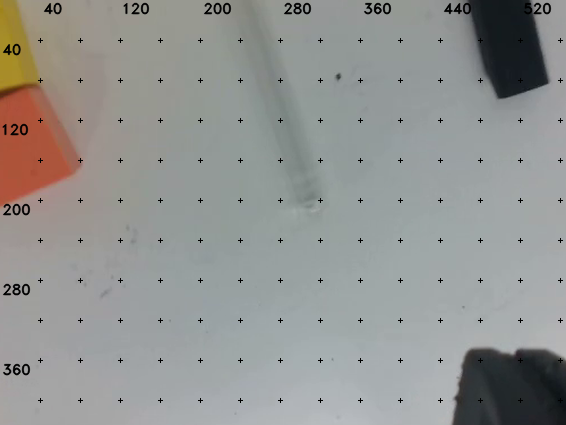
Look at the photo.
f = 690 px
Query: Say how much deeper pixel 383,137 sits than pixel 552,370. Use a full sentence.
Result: Taking pixel 552,370 as the reference, pixel 383,137 is farther away by 21.4 cm.
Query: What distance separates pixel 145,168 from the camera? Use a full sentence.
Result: The camera's distance to pixel 145,168 comes out to 31.2 cm.
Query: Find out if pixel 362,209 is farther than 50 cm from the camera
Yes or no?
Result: no
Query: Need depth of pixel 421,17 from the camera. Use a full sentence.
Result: The estimated depth of pixel 421,17 from the camera is 32.1 cm.
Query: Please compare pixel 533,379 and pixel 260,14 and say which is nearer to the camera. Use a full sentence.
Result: Out of pixel 533,379 and pixel 260,14, closest to the camera is pixel 533,379.
